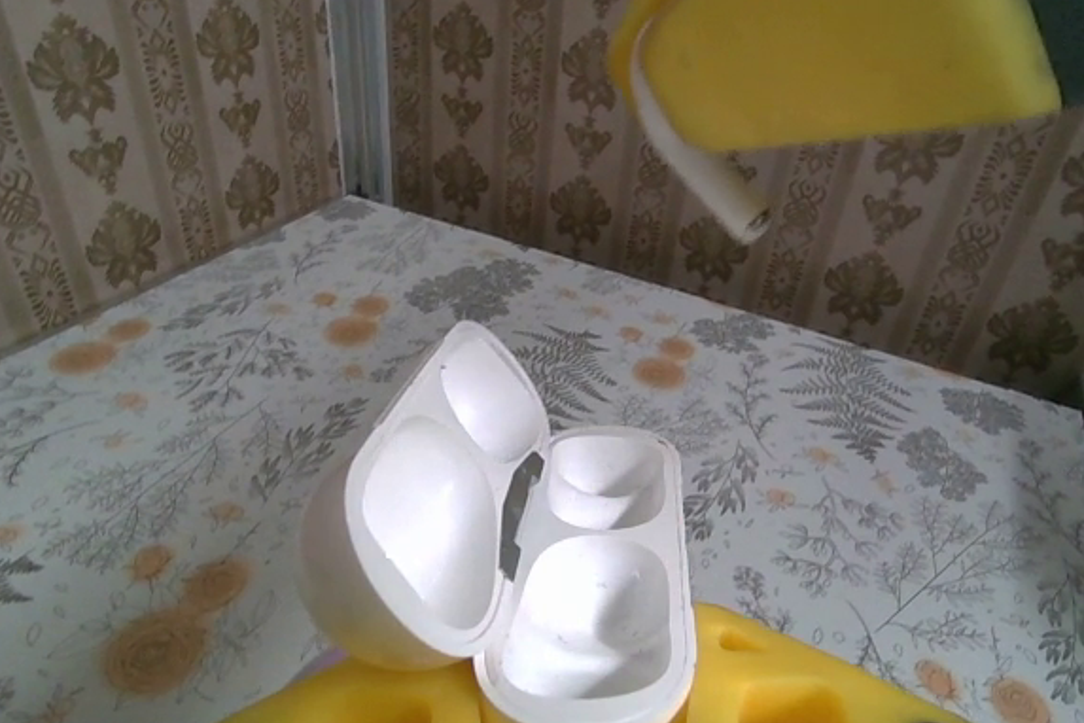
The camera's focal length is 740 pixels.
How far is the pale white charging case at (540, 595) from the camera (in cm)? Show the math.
Real size: about 3.7 cm
Edge pixels: (361, 449), (680, 710)
Size in the image = sqrt((680 - 361)^2 + (710 - 449)^2) = 412 px
Depth = focal length * real size / size in the image = 740 * 3.7 / 412 = 6.6 cm
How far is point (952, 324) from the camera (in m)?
0.641
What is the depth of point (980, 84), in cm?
6.9
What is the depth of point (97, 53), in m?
0.536
